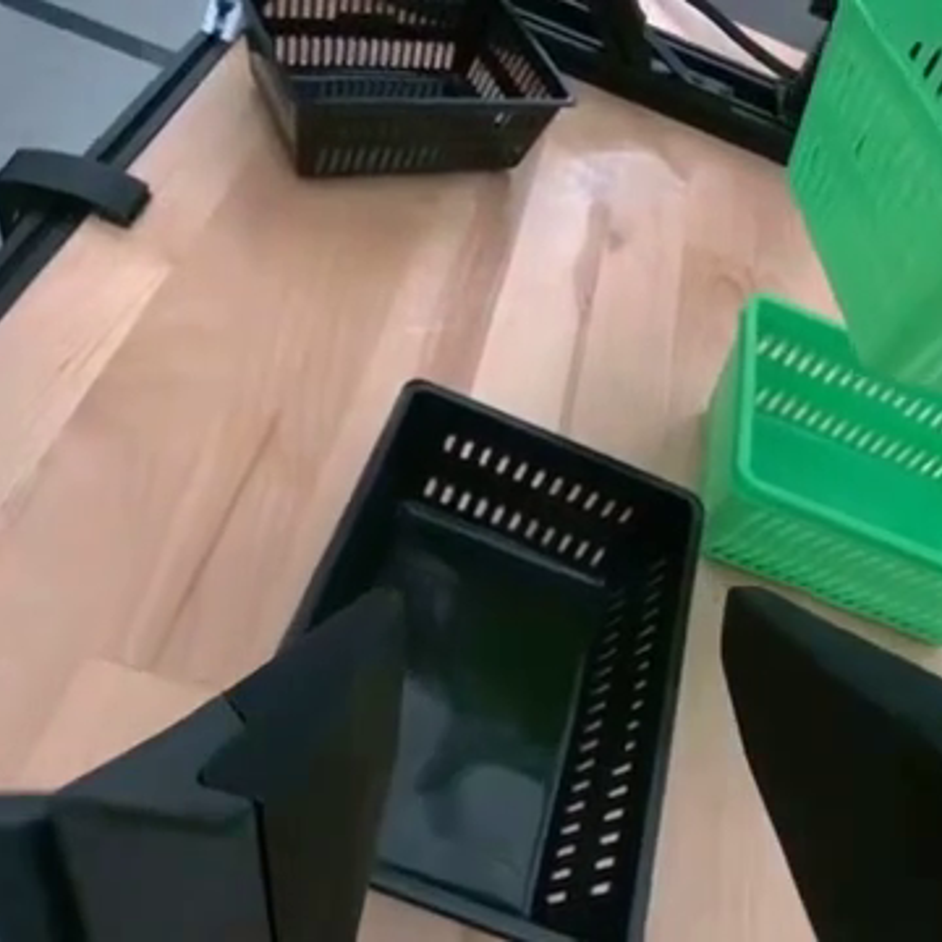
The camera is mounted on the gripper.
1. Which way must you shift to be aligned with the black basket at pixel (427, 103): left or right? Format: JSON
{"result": "left"}
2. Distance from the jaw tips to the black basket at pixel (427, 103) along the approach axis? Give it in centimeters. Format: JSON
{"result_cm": 33.9}
